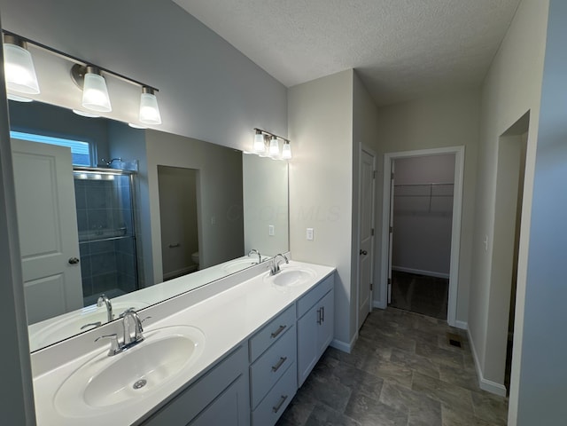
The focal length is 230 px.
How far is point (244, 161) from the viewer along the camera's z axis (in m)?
2.02

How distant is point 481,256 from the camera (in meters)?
2.05

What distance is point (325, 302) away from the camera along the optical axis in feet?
6.89

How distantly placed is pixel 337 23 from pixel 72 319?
88.7 inches

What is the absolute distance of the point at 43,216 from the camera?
97cm

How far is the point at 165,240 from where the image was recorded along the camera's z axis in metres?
1.45

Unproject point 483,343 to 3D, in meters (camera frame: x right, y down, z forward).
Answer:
(1.60, 1.05, 1.85)

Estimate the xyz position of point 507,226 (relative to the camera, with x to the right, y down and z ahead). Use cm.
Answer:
(161, 10, 166)

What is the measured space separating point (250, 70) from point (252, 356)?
6.93 ft

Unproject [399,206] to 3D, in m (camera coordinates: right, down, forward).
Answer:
(2.21, -0.13, 4.43)

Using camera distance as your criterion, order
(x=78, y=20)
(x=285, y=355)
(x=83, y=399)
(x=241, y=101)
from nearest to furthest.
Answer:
(x=83, y=399) < (x=78, y=20) < (x=285, y=355) < (x=241, y=101)

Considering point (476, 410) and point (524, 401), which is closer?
point (524, 401)

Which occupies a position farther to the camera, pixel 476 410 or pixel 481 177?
pixel 481 177

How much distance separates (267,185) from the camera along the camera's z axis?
229 centimetres

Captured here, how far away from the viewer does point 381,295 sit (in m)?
3.09

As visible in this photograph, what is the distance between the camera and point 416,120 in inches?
109

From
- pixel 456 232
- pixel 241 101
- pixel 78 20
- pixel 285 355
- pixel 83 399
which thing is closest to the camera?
pixel 83 399

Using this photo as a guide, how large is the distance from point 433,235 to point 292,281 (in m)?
3.27

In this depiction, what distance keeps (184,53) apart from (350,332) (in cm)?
267

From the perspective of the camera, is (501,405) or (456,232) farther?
(456,232)

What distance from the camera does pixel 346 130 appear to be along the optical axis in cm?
212

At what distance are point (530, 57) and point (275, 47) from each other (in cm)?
154

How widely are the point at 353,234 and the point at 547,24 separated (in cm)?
166
